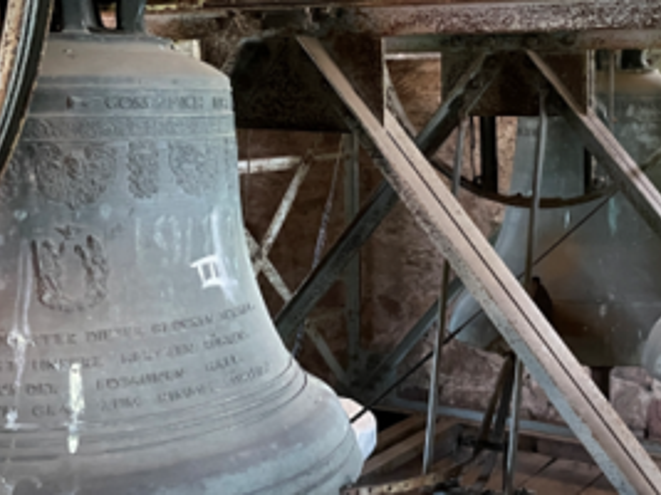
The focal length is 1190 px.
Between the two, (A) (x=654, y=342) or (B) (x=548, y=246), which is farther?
(B) (x=548, y=246)

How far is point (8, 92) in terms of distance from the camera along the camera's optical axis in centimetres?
103

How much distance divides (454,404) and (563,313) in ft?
7.87

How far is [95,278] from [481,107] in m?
1.55

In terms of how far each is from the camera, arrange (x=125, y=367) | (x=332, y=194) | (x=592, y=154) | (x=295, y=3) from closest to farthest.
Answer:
(x=125, y=367)
(x=295, y=3)
(x=592, y=154)
(x=332, y=194)

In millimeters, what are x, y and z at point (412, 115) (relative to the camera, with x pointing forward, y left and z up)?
(4919, -338, 546)

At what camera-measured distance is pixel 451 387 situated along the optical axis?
5231 millimetres

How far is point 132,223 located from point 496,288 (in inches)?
25.6

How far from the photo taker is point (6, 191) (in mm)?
1214

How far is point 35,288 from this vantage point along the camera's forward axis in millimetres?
1221

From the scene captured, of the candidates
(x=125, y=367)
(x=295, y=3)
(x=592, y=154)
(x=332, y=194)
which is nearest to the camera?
(x=125, y=367)

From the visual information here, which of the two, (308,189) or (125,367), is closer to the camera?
(125,367)

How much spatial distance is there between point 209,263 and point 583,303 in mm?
1728

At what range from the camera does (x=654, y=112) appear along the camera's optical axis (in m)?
2.96

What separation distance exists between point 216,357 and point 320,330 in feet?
13.1

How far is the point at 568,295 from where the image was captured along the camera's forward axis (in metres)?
2.89

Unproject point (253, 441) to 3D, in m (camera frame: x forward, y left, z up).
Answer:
(1.24, 0.08, -0.20)

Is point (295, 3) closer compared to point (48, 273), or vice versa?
point (48, 273)

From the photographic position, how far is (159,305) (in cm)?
126

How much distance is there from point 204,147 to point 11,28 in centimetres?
32

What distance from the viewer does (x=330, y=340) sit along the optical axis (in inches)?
211

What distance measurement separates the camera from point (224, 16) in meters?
1.83

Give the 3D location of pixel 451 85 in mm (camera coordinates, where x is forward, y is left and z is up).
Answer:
(2538, -259, 346)
